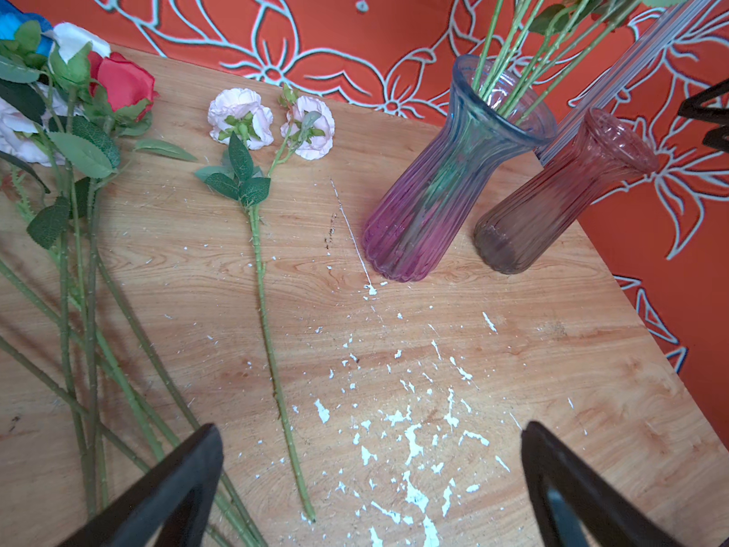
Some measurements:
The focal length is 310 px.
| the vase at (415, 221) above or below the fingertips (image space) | Above. |
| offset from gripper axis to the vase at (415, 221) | 5 centimeters to the right; 2 centimeters down. |
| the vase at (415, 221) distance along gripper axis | 25 centimeters. |
